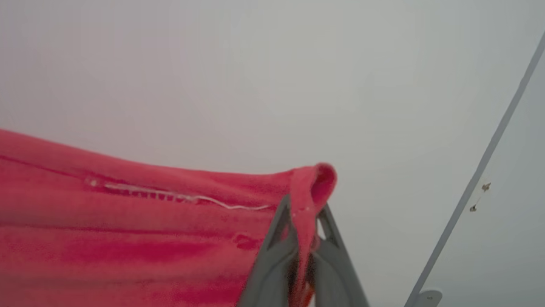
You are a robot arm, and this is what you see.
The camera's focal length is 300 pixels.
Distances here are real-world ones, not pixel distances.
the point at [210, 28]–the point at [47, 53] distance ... 11.8 centimeters.
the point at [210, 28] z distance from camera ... 22.3 centimeters.
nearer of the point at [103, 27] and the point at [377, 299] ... The point at [103, 27].
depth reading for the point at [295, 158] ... 27.7 centimeters.
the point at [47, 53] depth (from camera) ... 22.2 centimeters.
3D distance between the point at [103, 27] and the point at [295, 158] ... 17.9 centimeters.
